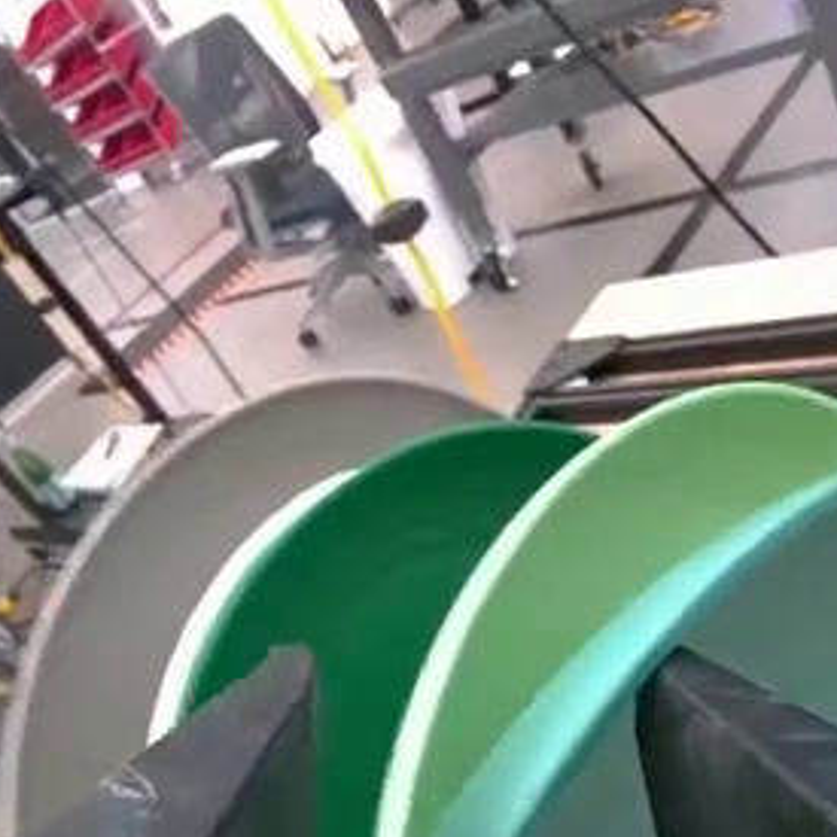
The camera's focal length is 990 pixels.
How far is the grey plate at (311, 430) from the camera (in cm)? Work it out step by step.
Physical span ~ 16.6 cm
Edges: (3, 741), (389, 378)
Span in the image = sqrt((389 - 3)**2 + (741 - 378)**2) = 530 px
Depth = focal length * physical span / span in the image = 990 * 16.6 / 530 = 31.0 cm
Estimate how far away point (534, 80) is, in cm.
271.7
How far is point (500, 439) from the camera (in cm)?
29.9
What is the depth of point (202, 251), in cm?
441.6
